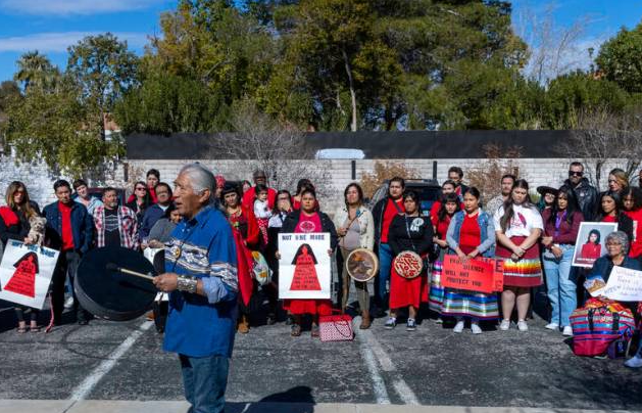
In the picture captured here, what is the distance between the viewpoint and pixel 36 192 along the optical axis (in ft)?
86.2

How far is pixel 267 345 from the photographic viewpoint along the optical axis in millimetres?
7624

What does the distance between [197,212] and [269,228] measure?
17.1ft

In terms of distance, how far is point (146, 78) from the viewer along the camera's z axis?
30.5 m

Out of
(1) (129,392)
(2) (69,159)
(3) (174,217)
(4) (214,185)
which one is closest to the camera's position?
(4) (214,185)

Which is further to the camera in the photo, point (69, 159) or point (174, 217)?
point (69, 159)

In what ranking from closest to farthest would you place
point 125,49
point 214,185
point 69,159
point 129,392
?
1. point 214,185
2. point 129,392
3. point 69,159
4. point 125,49

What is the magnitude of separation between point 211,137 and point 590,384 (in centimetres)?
2157

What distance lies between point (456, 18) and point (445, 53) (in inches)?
78.4

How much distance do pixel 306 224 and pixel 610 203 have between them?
3.52 meters

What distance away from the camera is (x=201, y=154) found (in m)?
26.4

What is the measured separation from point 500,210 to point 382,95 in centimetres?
2263

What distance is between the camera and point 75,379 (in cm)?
639

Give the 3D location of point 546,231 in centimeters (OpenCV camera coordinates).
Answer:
(275, 30, 842)

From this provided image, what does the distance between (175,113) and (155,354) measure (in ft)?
71.8

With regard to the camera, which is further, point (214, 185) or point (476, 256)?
point (476, 256)

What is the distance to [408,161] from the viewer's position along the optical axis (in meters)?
25.5

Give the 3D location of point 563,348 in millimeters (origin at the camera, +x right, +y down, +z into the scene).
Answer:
(2594, 1508, 7382)

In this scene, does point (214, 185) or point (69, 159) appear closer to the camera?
point (214, 185)

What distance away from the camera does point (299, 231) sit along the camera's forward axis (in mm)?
8301

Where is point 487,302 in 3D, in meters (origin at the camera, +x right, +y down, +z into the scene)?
(1.93, 1.11, 8.06)

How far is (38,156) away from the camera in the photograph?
2646cm

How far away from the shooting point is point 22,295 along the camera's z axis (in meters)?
7.97
